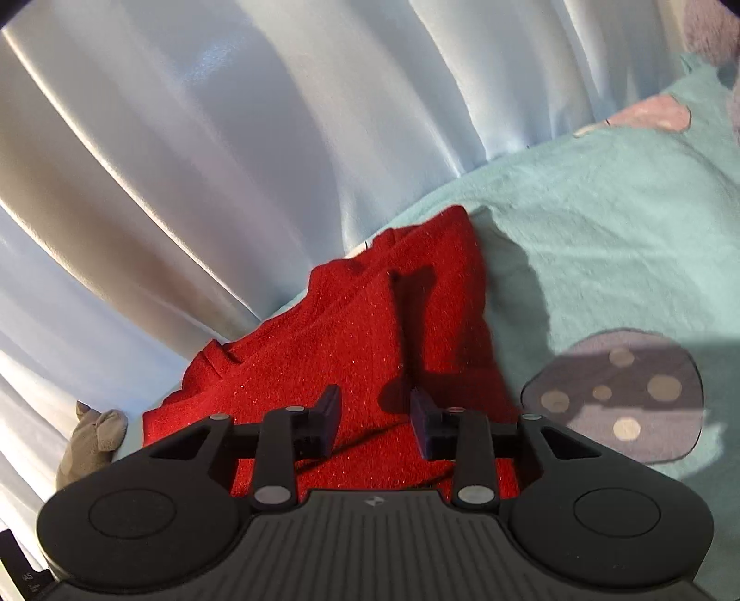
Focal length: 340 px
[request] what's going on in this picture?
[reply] a black gripper is in front of a folded red cloth lying on a light teal printed fabric, with a shiny pale curtain-like fabric behind it.
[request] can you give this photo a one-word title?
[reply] folded
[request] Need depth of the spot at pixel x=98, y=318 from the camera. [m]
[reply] 0.390m
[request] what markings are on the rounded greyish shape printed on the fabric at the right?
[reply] it has pale, roundish spots on it.
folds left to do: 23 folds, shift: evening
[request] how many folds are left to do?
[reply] 23 folds
